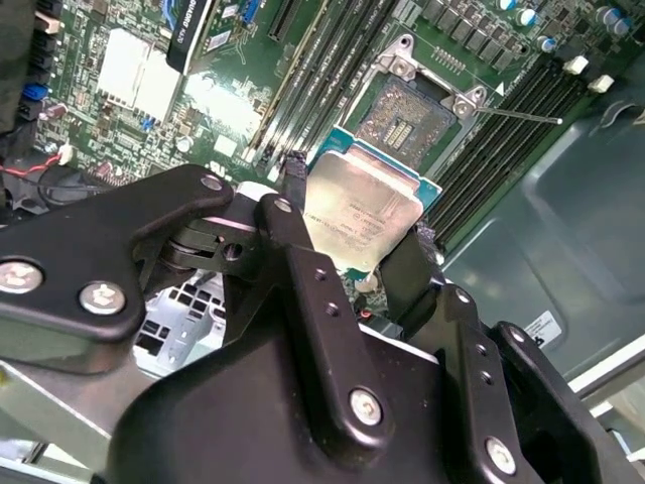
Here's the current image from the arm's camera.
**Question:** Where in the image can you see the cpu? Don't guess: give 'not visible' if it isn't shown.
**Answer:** (369, 197)

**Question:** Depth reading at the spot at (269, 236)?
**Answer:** Roughly 96 mm

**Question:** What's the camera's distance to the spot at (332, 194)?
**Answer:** Roughly 141 mm

